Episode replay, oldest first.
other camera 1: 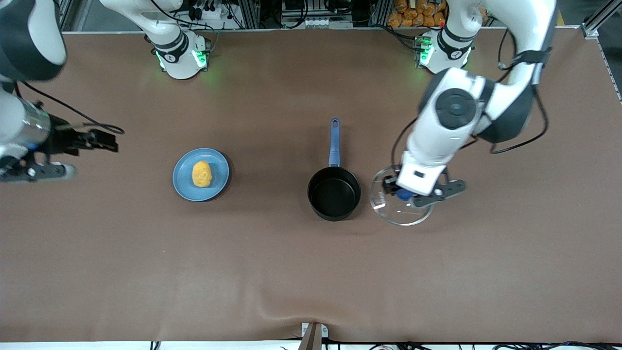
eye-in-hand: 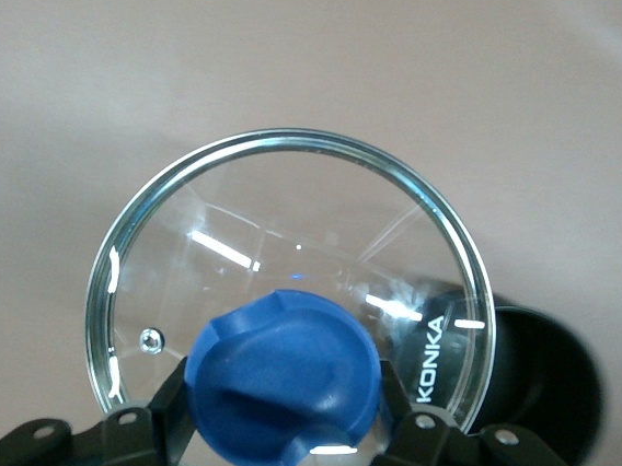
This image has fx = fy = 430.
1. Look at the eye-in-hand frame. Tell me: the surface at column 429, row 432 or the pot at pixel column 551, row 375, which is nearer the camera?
the surface at column 429, row 432
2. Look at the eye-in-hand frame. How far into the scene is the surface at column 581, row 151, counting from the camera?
roughly 39.5 cm
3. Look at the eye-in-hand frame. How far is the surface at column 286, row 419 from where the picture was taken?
roughly 12.6 cm
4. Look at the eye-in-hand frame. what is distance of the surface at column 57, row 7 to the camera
roughly 38.6 cm
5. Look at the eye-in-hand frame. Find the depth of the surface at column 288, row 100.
roughly 39.2 cm
